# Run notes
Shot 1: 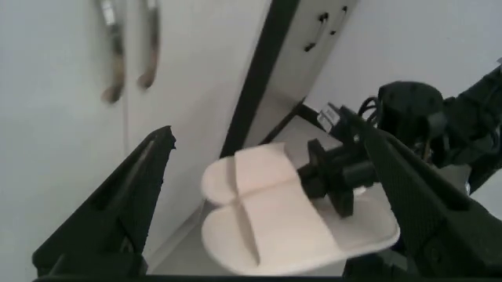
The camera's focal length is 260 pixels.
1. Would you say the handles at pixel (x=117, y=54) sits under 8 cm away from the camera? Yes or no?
No
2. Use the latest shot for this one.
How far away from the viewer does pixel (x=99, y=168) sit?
About 20.8 cm.
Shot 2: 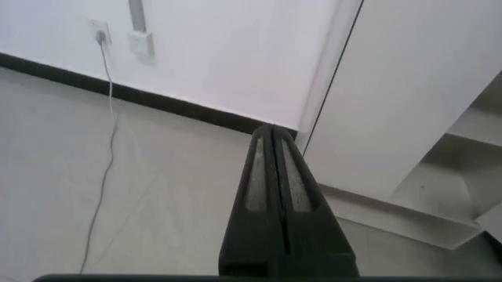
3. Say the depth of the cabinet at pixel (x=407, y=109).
That's 44.9 cm.
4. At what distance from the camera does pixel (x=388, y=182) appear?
Depth: 58.2 cm.
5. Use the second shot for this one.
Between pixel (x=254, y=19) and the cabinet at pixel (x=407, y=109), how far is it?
Straight line: 42.6 cm.
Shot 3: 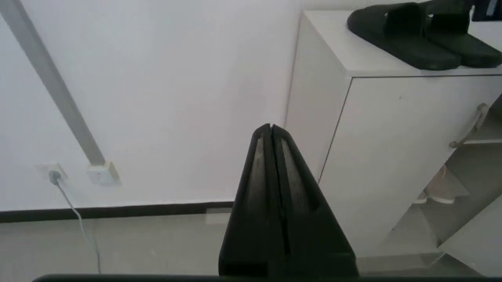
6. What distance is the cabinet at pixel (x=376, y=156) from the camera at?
The depth is 40.9 cm.
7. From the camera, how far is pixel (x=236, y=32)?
About 52.0 cm.
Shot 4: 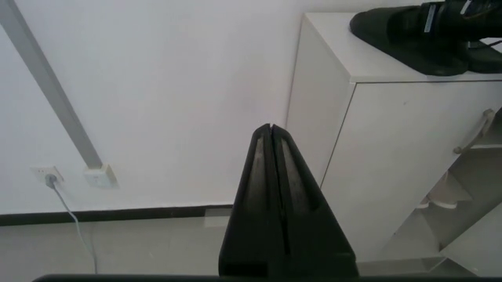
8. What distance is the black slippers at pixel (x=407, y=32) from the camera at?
About 34.0 cm from the camera.
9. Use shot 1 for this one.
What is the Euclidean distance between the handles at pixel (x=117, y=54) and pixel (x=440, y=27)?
About 111.6 cm.
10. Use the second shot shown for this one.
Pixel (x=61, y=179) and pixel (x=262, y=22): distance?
Approximately 70.8 cm.
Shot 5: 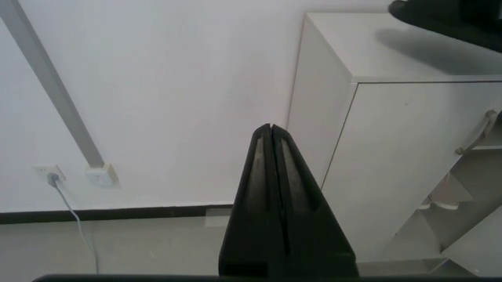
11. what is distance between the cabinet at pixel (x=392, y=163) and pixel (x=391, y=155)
About 2.3 cm, straight-line.
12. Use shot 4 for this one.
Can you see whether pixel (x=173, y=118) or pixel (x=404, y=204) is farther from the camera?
I think pixel (x=173, y=118).
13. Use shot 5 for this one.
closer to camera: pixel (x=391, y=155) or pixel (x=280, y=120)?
Closer: pixel (x=391, y=155)
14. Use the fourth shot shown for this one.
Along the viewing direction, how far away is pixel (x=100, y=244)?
84.3 cm from the camera.
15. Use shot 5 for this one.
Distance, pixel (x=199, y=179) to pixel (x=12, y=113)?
Around 48.0 cm.
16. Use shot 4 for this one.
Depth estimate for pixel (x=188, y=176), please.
That's 78.0 cm.
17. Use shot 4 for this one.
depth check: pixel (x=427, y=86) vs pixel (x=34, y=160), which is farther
My answer is pixel (x=34, y=160).
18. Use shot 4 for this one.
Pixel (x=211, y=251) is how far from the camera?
Its depth is about 84.5 cm.
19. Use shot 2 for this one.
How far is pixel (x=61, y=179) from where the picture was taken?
It's 72.8 cm away.
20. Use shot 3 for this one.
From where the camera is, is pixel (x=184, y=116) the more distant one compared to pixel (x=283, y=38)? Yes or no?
Yes
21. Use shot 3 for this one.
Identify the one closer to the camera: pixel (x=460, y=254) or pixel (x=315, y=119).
Pixel (x=315, y=119).
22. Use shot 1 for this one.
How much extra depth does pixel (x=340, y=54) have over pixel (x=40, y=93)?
By about 96.4 cm.
